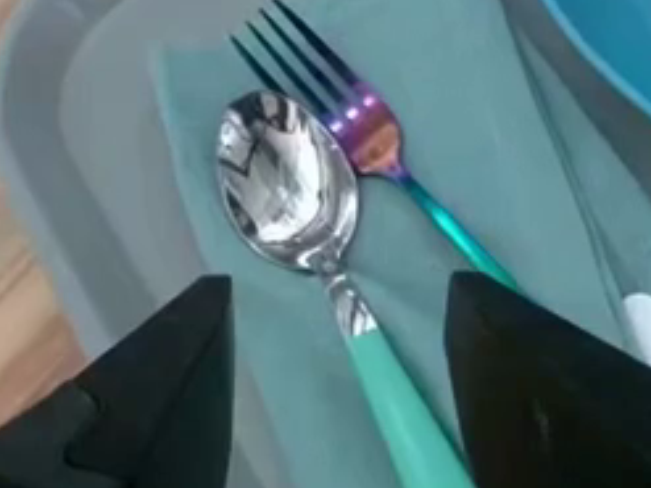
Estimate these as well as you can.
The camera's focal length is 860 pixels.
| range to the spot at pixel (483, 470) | 0.096 m |
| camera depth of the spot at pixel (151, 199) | 0.283 m |
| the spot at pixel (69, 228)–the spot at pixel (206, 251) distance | 0.049 m |
